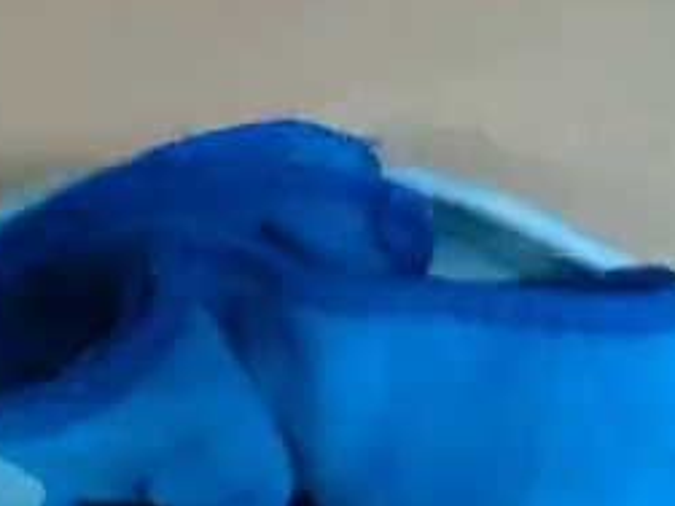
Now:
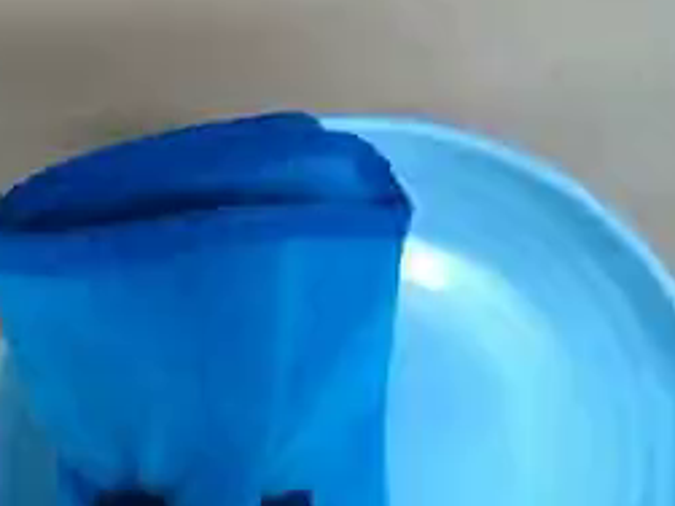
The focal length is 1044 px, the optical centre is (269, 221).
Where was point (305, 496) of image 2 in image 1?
moved
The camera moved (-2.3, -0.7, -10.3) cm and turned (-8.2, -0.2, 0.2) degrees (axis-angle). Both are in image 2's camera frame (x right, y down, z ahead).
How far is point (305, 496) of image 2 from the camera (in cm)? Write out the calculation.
In image 1: it moved, so can't triangulate
Estimated depth ≈ 13.4 cm
